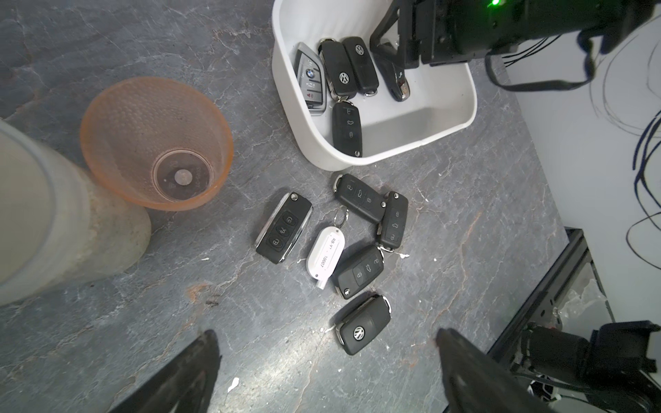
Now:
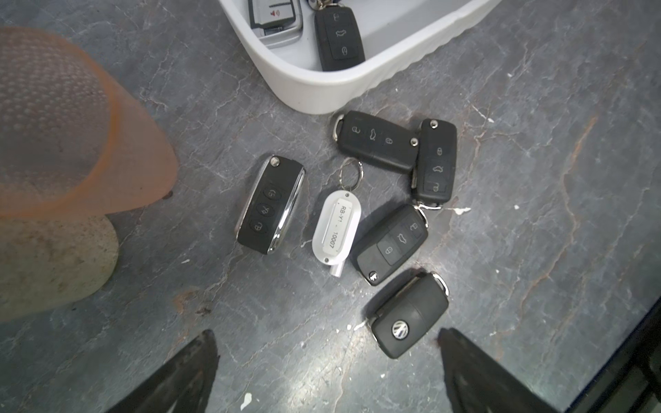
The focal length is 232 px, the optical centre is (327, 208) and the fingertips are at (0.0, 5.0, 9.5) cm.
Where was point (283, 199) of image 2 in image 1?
[296, 226]
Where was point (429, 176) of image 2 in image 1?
[389, 229]
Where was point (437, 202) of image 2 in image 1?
[391, 247]
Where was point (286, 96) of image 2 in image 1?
[308, 154]
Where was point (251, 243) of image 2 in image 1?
[266, 253]
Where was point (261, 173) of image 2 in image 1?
[282, 203]
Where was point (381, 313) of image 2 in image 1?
[347, 320]
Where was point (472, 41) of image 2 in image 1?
[422, 148]
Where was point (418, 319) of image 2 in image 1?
[371, 327]
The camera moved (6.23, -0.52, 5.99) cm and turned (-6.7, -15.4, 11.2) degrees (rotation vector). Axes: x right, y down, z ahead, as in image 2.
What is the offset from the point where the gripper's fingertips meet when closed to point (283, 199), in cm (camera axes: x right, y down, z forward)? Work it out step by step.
Same point in image 1: (296, 226)
Lens distortion: small
With the camera's turn undone = (296, 226) rotated by (6.7, 15.4, -11.2) degrees = (360, 198)
Shift in x = 360 − 283 = 77 px
Pixels from centre = 360 − 327 = 33 px
Depth = (focal length × move right − pixels from centre × move ahead) ÷ shift = (232 × 6.23 − 33 × 5.99) ÷ 77 = (1445.36 − 197.67) ÷ 77 = 1247.69 ÷ 77 = 16.2 cm
Right of the camera = (x − centre x) × depth ÷ focal length = (283 − 327) × 16.2 ÷ 232 = -3.1 cm
Down from the camera = (y − centre y) × depth ÷ focal length = (199 − 208) × 16.2 ÷ 232 = -0.6 cm
From the fingertips = (right, down, depth) − fingertips = (-3.1, -0.6, 16.2) − (0.0, 5.0, 9.5) = (-3.1, -5.6, 6.7) cm
If I closed now, would that point be between the fingertips? no
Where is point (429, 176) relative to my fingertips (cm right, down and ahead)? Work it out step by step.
Same point in image 1: (389, 229)
Lens distortion: small
With the camera's turn undone = (389, 229) rotated by (6.7, 15.4, -11.2) degrees = (463, 182)
Shift in x = 463 − 429 = 34 px
Pixels from centre = 463 − 327 = 136 px
Depth = (focal length × move right − pixels from centre × move ahead) ÷ shift = (232 × 6.23 − 136 × 5.99) ÷ 34 = (1445.36 − 814.64) ÷ 34 = 630.72 ÷ 34 = 18.6 cm
Right of the camera ≈ 8.3 cm
Down from the camera ≈ -2.4 cm
From the fingertips = (right, down, depth) − fingertips = (8.3, -2.4, 18.6) − (0.0, 5.0, 9.5) = (8.3, -7.4, 9.1) cm
If I closed now, would that point be between the fingertips? no
